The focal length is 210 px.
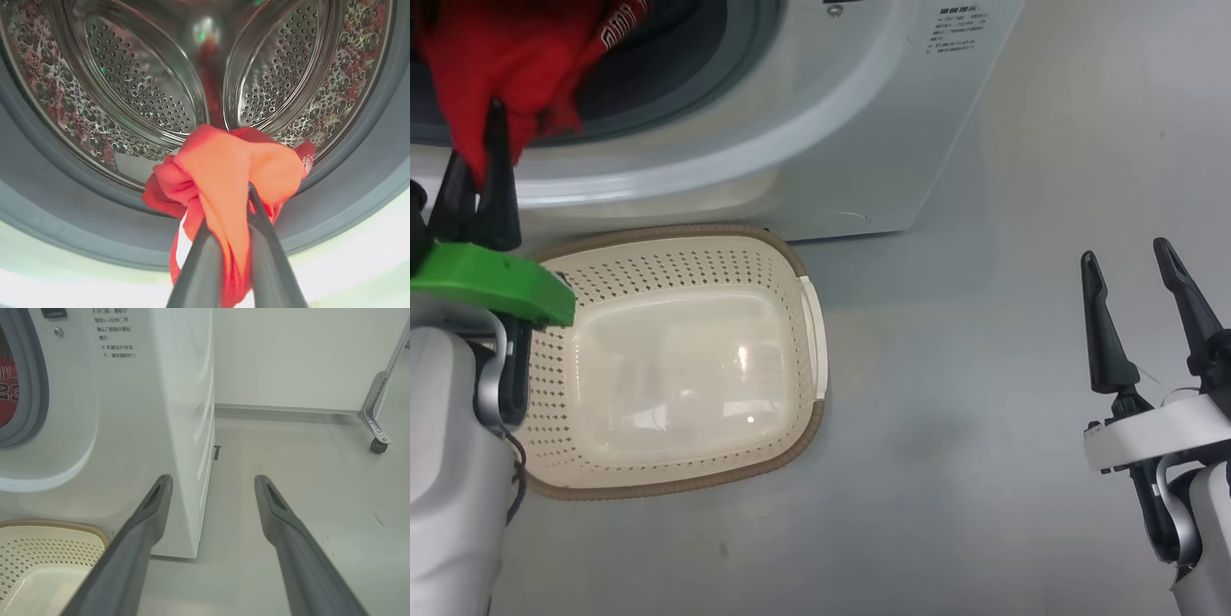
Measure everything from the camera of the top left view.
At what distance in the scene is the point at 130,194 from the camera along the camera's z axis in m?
0.210

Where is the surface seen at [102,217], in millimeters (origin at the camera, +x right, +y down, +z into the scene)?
(-81, 51, 177)

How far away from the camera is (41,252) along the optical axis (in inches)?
6.07

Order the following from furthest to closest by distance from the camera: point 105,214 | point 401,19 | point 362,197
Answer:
1. point 105,214
2. point 362,197
3. point 401,19

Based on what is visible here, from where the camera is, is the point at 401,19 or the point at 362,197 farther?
the point at 362,197

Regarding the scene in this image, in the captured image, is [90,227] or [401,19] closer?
[401,19]

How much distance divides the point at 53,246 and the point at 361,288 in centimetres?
26.5

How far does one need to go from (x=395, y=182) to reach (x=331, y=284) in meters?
0.127

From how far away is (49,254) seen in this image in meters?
0.156

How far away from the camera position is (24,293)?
178 mm

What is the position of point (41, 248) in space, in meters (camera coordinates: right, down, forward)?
(-0.110, 0.064, 0.152)

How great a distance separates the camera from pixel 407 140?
0.113 meters

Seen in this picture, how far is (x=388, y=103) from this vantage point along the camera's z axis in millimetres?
122

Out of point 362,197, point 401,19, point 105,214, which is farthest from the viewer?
point 105,214

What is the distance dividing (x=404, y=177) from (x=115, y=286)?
0.777 ft

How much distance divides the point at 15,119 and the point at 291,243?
0.730ft

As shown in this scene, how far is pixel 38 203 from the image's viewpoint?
0.482 feet

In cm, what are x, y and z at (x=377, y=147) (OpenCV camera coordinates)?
(12.0, -0.4, 13.1)

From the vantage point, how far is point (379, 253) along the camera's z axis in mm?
172

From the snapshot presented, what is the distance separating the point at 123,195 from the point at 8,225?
0.081m

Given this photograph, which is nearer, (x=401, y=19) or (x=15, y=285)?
(x=401, y=19)

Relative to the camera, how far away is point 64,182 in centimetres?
17.4
